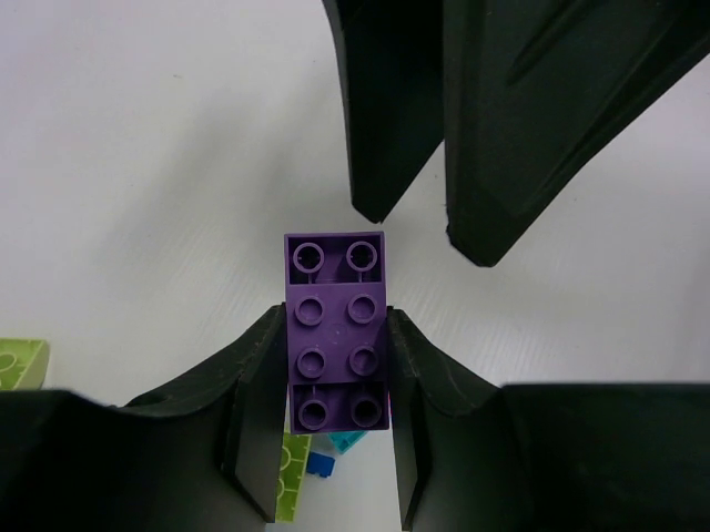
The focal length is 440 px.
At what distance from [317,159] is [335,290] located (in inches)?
8.17

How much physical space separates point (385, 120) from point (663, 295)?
0.303 meters

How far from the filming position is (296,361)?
0.132 metres

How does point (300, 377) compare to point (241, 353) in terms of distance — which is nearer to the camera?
point (241, 353)

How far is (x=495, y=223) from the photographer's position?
0.089m

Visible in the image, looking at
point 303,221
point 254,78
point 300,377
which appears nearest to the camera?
point 300,377

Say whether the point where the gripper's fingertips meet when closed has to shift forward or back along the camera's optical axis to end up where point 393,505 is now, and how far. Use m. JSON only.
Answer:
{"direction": "forward", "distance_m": 0.118}

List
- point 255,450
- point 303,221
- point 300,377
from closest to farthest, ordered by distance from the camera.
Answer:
point 255,450, point 300,377, point 303,221

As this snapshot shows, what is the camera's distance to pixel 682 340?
33.3 cm

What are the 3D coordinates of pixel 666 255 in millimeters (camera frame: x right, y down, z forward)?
(250, -9, 351)

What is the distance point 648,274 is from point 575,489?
0.381 meters

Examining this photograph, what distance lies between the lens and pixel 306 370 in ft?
0.427

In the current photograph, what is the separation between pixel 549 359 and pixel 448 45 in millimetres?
278

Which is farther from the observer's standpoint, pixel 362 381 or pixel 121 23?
pixel 121 23

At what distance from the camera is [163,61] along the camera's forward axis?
319 millimetres

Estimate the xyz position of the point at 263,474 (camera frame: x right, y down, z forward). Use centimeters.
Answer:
(-2.2, 4.8, 10.0)

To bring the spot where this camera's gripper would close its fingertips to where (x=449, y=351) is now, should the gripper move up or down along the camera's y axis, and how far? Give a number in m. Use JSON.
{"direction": "down", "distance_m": 0.040}

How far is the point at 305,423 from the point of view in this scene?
13.2cm

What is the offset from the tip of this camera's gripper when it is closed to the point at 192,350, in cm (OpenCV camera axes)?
(-9.7, 3.4, 12.1)

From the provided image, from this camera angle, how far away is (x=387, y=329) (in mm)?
136

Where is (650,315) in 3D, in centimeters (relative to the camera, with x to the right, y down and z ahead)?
(22.6, 3.8, 33.4)

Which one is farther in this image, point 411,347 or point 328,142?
point 328,142

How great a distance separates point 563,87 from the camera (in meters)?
0.083

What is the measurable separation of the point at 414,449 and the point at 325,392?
0.061m

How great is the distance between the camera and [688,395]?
0.034 metres

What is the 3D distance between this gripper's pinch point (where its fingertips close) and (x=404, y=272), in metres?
0.164

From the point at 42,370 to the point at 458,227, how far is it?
0.879 ft
